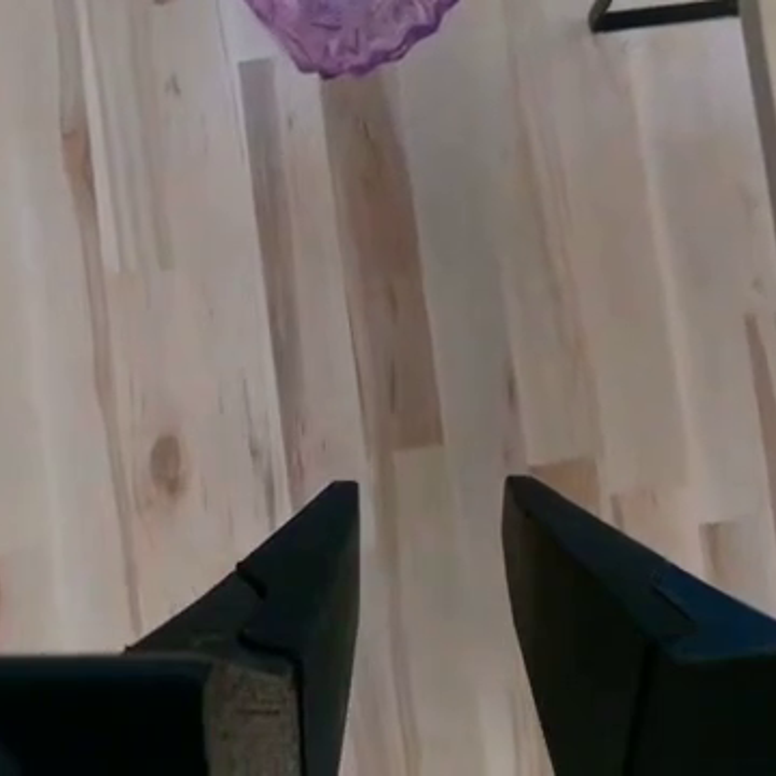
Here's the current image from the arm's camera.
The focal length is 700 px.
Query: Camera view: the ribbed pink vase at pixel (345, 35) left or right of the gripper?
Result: left
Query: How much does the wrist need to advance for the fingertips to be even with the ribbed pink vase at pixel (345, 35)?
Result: approx. 13.5 cm
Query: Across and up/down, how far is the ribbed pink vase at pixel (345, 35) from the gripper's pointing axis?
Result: left 1.7 cm, up 8.2 cm
